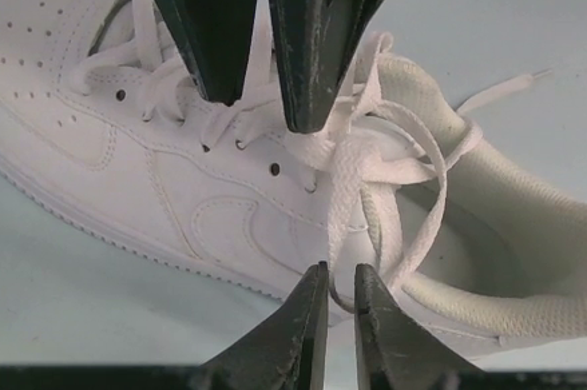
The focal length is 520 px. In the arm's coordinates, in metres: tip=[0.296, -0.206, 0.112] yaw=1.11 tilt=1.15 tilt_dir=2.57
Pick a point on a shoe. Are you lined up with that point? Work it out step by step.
Shoe: at (56, 67)
Going straight down, the gripper lands at: (338, 279)
Error right in the picture ≈ -0.092 m
Error up in the picture ≈ 0.076 m
Picture right, in the arm's axes = (cos(yaw), sin(yaw)) = (cos(1.11), sin(1.11)) = (0.445, 0.896)
Picture up, in the arm's axes = (-sin(yaw), cos(yaw)) = (-0.896, 0.445)
Move = error right × picture right + error up × picture up = -0.092 × (0.445, 0.896) + 0.076 × (-0.896, 0.445) = (-0.109, -0.049) m
Goal = tip + move = (0.296, -0.206) + (-0.109, -0.049) = (0.187, -0.255) m
Distance to move = √((-0.109)² + (-0.049)²) = 0.120 m
Lined up (within 0.02 m)? 0.120 ≥ 0.02, so no
